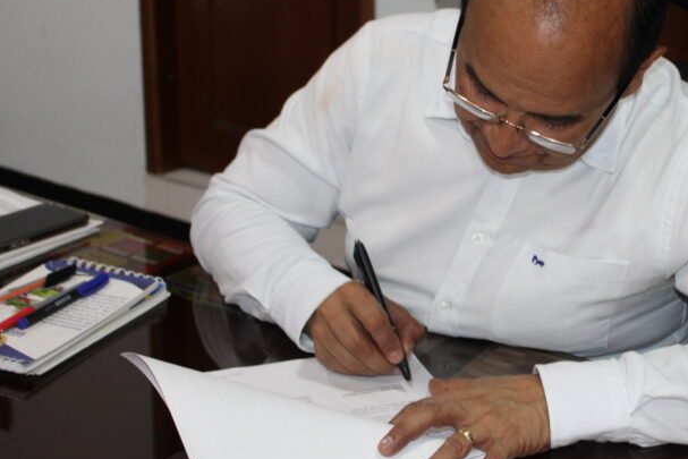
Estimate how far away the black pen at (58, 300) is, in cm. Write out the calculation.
Edge pixels: (16, 325), (109, 276)
Physical span across the view ≈ 13.3 cm
Span in the image = √((109 − 16)² + (325 − 276)²) = 105 px
Focal length ≈ 1170 px
Depth = focal length × physical span ÷ span in the image = 1170 × 13.3 ÷ 105 = 148.2 cm
